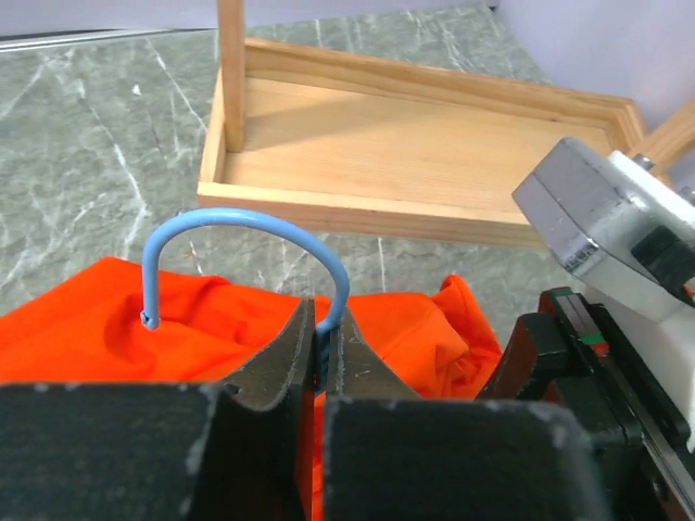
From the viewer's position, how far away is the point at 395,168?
0.520 metres

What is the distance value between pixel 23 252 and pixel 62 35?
325mm

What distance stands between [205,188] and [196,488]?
39.8cm

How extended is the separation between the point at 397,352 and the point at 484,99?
0.426m

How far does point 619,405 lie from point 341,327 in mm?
80

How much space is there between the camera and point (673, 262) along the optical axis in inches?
3.59

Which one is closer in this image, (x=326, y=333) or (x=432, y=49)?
(x=326, y=333)

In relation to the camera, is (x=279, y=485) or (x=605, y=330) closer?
(x=279, y=485)

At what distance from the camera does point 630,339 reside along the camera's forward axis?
12.9cm

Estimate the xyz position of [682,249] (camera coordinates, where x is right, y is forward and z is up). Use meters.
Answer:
(0.071, 0.089, 0.003)

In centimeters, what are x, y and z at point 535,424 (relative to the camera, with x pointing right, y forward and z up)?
(1.4, 3.2, -1.2)

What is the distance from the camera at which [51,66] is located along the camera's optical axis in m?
0.498

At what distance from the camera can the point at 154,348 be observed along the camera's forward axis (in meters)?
0.307

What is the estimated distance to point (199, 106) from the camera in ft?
1.681

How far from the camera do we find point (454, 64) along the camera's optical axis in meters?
0.646

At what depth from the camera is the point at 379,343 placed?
323mm

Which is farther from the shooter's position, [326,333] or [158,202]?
[158,202]

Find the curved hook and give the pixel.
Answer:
[250,221]
